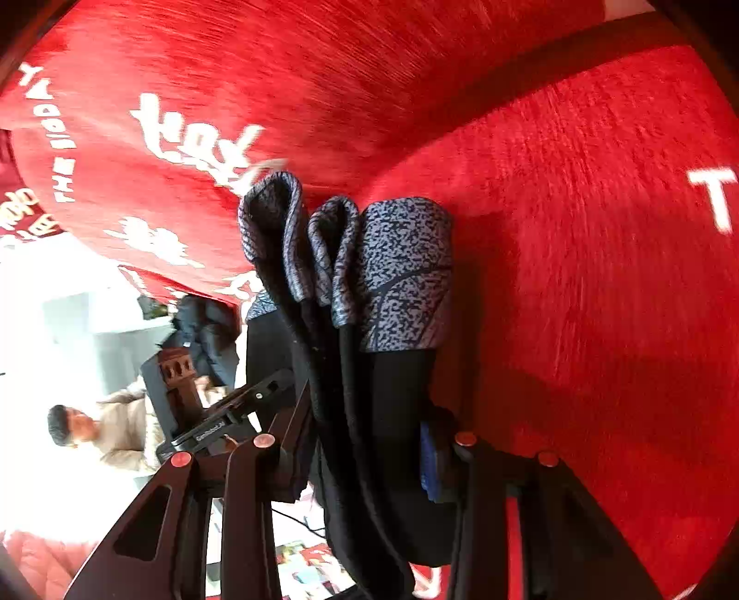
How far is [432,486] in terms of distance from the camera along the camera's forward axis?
2.45 inches

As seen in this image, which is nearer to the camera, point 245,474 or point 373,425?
point 245,474

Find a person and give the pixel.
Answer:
[92, 429]

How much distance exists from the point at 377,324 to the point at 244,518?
0.07 m

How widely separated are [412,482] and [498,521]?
48 millimetres

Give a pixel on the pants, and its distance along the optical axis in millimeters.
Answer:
(369,369), 88 millimeters

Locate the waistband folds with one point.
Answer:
(350, 259)

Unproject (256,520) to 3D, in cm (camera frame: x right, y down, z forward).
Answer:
(-2.1, 4.0, 4.0)

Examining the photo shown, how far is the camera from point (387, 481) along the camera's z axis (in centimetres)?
8.5

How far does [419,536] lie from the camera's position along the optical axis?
0.08 meters

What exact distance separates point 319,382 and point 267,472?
3.6 centimetres

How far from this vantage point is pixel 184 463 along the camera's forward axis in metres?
0.06

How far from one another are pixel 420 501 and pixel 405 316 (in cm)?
6.5

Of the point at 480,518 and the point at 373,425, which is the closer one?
the point at 480,518

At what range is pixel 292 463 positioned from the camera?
2.50 inches

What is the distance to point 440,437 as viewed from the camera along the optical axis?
75 millimetres

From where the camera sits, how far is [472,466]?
0.06 m

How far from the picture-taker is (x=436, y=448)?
7.0cm

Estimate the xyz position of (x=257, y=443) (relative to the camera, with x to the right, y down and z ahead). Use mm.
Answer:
(-29, 36, 67)

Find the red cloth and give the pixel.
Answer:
[554,231]
